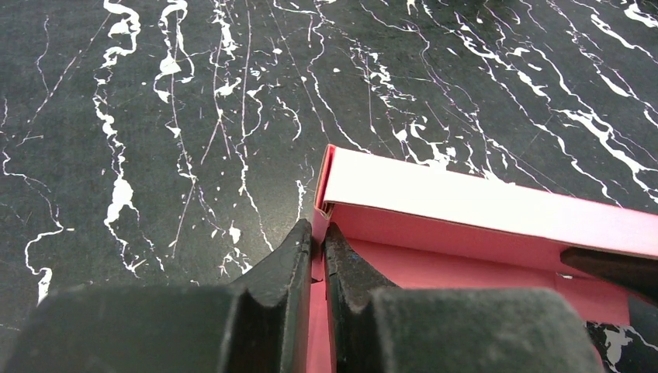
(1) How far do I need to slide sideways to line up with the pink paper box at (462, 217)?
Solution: Probably 4.4cm to the right.
